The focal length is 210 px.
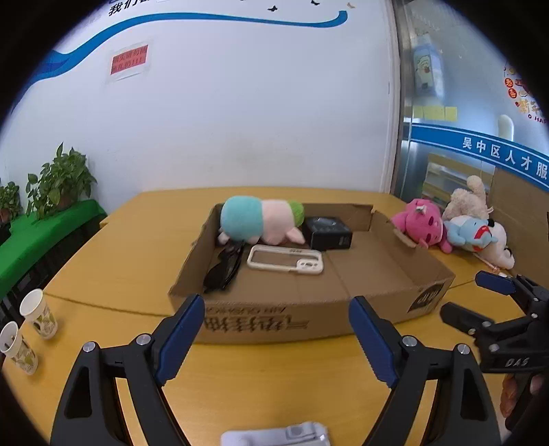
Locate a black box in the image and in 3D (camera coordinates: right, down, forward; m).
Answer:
(329, 233), at (0.119, -0.006, 0.454)

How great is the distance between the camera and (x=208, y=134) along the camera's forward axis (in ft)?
2.768

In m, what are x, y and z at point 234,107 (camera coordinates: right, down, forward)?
(-0.186, -0.578, 0.804)

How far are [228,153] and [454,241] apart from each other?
95.9cm

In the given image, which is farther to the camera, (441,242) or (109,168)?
(109,168)

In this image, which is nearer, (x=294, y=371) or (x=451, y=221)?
(x=294, y=371)

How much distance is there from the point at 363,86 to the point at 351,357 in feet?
3.703

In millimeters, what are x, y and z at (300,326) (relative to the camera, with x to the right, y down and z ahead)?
(30, 112, 244)

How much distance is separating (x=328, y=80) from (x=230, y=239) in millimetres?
887

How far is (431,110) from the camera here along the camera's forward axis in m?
0.685

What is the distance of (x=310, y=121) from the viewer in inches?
34.32

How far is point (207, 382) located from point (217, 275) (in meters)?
0.189

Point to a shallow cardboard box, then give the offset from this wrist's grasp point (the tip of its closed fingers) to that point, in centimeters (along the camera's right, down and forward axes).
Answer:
(309,319), offset (4.0, 6.5, 10.8)

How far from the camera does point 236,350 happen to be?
24.8 cm

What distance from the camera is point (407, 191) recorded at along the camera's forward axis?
3.273 ft

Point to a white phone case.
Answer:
(285, 262)

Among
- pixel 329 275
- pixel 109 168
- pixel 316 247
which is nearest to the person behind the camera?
pixel 329 275

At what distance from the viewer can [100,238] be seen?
1.561 feet

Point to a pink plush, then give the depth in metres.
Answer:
(422, 223), 0.491 metres

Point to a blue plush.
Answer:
[470,233]

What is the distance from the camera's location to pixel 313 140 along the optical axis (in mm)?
917

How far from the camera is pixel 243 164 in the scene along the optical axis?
93.4 cm
